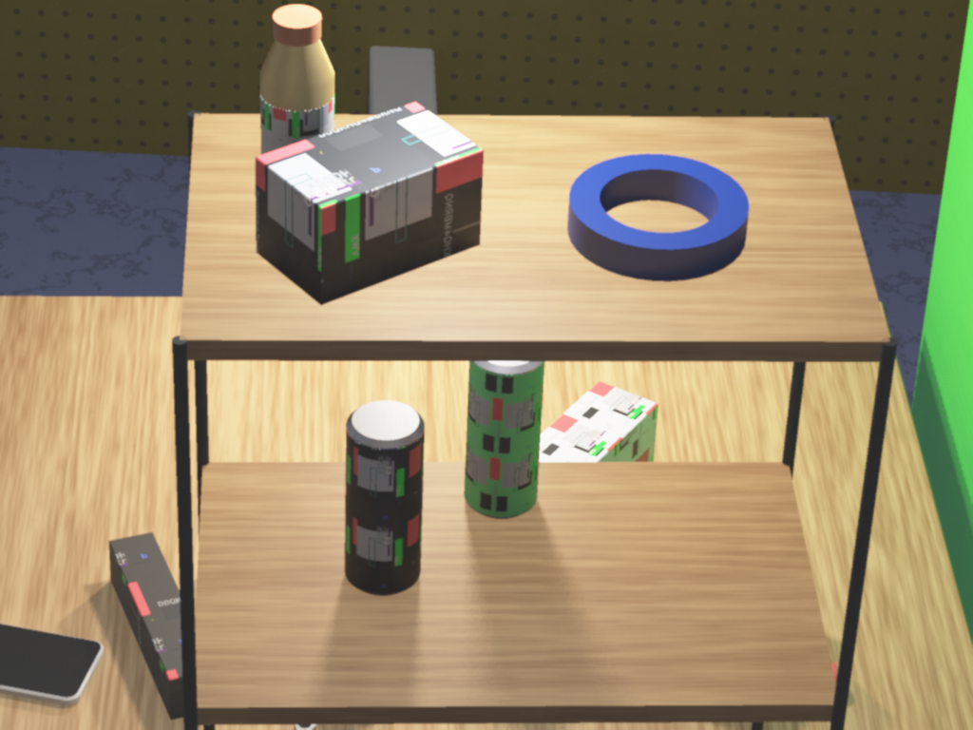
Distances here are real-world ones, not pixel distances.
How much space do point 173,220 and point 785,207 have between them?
2.784m

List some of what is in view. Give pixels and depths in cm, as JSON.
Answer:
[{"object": "can", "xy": [503, 436], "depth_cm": 209.2}, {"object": "box", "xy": [368, 201], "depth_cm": 181.0}]

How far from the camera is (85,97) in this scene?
4740 millimetres

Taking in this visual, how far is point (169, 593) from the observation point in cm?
247.1

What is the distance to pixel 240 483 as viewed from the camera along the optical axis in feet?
7.095

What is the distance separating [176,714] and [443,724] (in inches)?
8.48

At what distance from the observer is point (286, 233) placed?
1.834 meters

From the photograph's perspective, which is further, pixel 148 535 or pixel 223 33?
pixel 223 33

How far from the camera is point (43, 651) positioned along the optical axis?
246.0cm

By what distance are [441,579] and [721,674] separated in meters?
0.211

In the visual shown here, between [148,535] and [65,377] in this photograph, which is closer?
[148,535]

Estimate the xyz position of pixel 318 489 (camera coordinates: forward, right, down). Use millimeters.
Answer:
(2160, -121, 90)

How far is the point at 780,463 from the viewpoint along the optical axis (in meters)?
2.205

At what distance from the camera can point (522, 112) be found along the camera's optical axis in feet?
15.497

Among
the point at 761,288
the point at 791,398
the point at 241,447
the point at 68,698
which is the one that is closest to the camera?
the point at 761,288

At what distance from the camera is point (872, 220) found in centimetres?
471.1

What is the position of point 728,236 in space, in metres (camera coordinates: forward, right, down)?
(1.867, 0.151, -0.080)

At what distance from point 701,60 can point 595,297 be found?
2.854 metres
